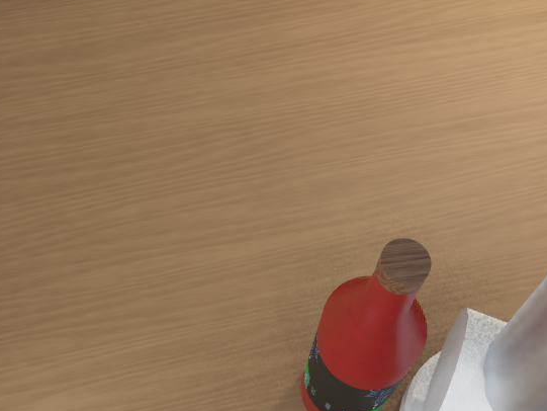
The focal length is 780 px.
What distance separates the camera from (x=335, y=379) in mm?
594

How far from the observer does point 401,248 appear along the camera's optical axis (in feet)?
1.556

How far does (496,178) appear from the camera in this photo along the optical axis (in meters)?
0.852

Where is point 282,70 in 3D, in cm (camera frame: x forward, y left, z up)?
(90.5, -1.0, 15.6)

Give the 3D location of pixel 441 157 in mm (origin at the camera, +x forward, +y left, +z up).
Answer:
(861, -182, 52)

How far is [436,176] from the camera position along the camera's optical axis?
2.787 ft

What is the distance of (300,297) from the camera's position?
2.552ft

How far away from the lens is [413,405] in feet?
2.295

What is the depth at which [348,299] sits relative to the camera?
0.545 meters

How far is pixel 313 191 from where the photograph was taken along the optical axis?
83.3cm

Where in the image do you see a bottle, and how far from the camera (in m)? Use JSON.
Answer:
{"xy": [367, 339], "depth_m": 0.534}
